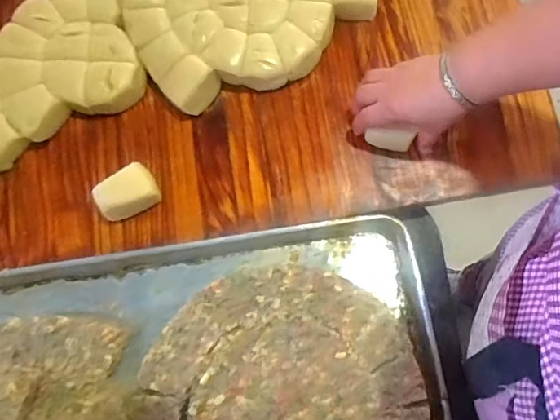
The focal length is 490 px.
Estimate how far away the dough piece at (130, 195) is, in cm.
55.3
